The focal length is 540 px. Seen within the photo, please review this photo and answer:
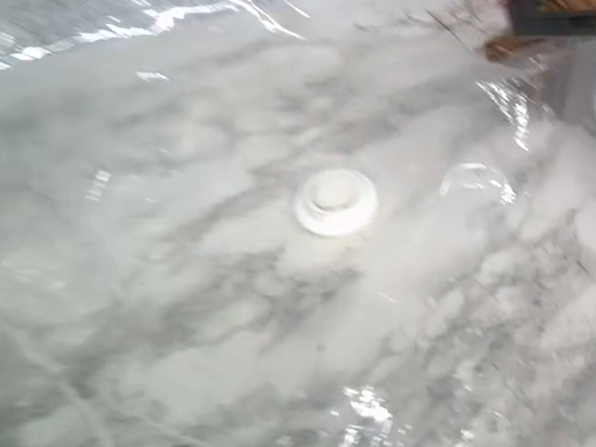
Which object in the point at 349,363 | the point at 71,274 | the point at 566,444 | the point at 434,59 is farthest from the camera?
the point at 434,59

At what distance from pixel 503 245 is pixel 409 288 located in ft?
0.21

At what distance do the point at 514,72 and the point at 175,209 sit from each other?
27.2cm

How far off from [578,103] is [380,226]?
187mm

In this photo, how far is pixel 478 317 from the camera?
0.972 feet

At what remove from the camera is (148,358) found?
322 mm

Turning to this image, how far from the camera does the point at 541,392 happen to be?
10.46 inches

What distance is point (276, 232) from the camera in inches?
14.02

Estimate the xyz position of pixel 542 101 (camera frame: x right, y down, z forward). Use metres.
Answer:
(0.189, -0.088, 0.382)

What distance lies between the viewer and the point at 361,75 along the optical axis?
44.2 centimetres

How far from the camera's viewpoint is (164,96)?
1.513 ft

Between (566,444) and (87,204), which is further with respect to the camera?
(87,204)

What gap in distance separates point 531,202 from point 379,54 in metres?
0.19

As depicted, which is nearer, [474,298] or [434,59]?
[474,298]

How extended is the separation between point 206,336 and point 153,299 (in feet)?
0.14

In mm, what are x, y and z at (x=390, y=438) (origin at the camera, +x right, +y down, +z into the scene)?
(47, 98, 270)

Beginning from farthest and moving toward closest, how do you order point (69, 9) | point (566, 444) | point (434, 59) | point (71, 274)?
point (69, 9) > point (434, 59) > point (71, 274) > point (566, 444)

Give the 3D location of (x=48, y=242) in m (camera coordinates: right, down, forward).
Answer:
(-0.143, 0.008, 0.388)

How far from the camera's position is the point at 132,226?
1.262 feet

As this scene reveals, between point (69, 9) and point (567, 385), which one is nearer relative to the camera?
point (567, 385)

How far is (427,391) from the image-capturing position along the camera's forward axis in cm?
27.9

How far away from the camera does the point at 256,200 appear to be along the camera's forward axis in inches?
14.81

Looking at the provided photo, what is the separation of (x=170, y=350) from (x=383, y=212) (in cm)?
13.9
